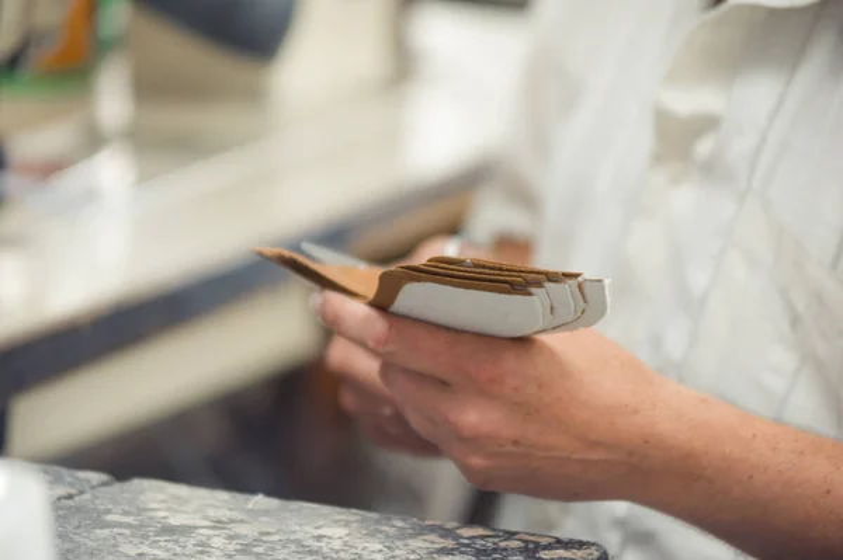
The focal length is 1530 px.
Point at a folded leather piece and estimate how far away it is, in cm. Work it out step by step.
Position in the image: (464, 294)
Edges: (259, 251), (607, 310)
Size in pixels = √((607 - 259)² + (310 - 251)²) = 353 px
Physical size ≈ 16.0 cm
Depth = focal length × physical size / size in pixels = 1530 × 16.0 / 353 = 69.3 cm
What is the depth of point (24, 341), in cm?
101.6
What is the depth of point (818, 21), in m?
0.868
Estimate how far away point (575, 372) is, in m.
0.767
